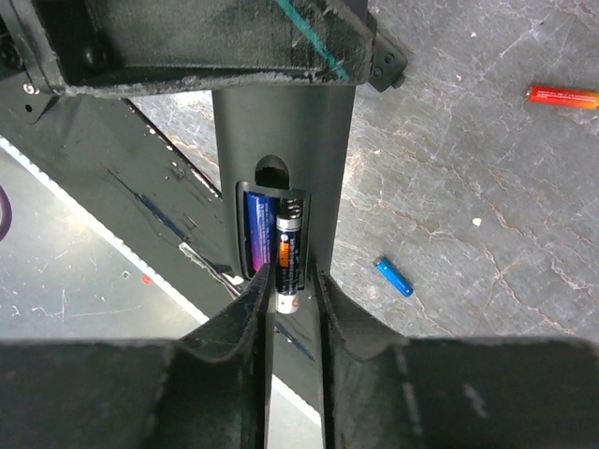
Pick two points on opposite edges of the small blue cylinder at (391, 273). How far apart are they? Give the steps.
Real size ~ 4.3 cm
Endpoints: (377, 259), (411, 293)
Size in the image = sqrt((411 - 377)**2 + (293 - 259)**2) = 48 px
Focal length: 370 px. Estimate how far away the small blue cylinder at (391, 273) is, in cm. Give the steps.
Depth = focal length * real size / size in the image = 370 * 4.3 / 48 = 33.1 cm
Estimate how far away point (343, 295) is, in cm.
10.7
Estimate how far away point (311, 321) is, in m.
0.37
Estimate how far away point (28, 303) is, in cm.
42.8
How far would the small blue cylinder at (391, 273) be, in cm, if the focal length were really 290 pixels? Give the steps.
Depth = focal length * real size / size in the image = 290 * 4.3 / 48 = 26.0 cm
